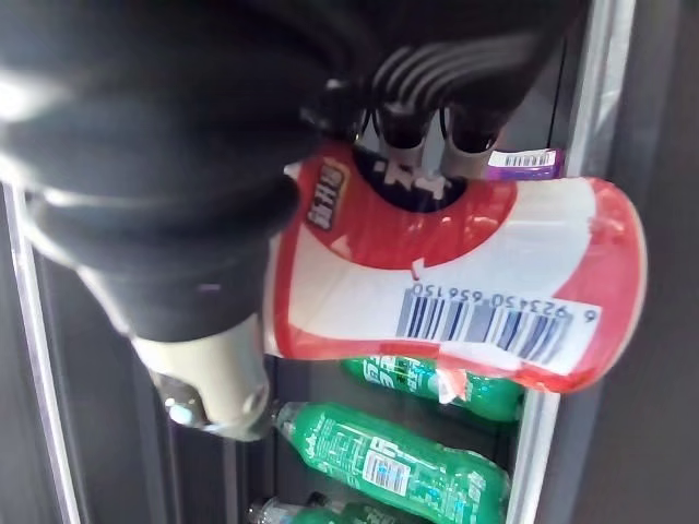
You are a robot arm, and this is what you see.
depth excess of point (654, 118) over point (296, 170): 2.7 in.
point (336, 214) range from camera: 3.3 in.
sensor-to-point (412, 68) distance: 2.5 in.
camera range to point (330, 263): 3.3 in.
point (626, 293) compared to point (650, 134), nearer: Point (626, 293).
point (626, 293) / point (336, 214) distance: 2.8 in.
